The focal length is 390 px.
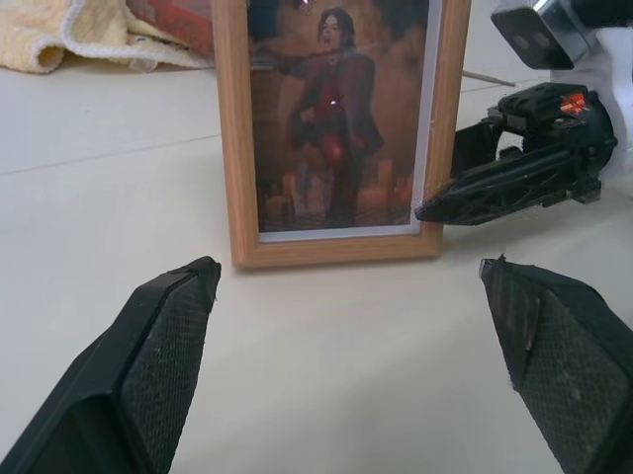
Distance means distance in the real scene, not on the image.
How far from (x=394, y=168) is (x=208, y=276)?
5.30 inches

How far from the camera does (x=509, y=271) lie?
88mm

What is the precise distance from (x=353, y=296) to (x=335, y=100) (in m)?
0.098

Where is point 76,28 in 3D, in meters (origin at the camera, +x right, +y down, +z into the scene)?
(-0.221, -0.195, 0.355)

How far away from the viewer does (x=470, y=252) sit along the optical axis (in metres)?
0.220

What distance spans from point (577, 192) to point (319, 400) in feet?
0.538

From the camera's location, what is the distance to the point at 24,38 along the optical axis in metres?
0.365

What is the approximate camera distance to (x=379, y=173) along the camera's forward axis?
0.670ft

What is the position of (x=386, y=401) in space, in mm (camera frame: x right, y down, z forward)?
(27, 64, 153)

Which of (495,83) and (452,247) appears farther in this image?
(495,83)

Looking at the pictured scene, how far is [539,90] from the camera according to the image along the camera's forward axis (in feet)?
0.703

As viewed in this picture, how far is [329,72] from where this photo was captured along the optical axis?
7.20 inches

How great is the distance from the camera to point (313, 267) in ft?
0.688

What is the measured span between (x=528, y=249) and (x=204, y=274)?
19.4 cm

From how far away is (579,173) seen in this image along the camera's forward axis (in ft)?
0.624

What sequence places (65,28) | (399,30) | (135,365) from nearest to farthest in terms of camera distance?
1. (135,365)
2. (399,30)
3. (65,28)

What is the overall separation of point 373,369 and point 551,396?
0.097 meters

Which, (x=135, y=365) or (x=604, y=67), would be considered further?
(x=604, y=67)

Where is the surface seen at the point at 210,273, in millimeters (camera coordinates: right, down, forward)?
(-27, 9, 98)

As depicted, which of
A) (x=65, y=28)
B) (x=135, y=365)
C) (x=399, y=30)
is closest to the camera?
(x=135, y=365)

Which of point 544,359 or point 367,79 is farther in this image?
point 367,79

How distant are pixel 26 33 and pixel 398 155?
15.49 inches

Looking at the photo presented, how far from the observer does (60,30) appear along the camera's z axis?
0.356 metres
